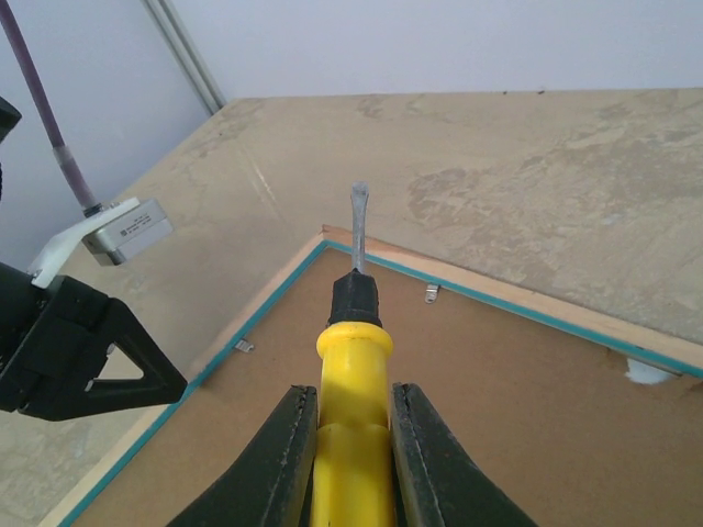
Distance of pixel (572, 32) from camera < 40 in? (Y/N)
Y
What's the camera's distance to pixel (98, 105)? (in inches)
24.7 in
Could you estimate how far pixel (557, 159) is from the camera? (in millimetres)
381 mm
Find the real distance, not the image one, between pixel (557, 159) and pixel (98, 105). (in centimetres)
62.6 cm
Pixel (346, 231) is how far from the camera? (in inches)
15.1 in
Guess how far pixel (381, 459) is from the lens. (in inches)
3.2 in
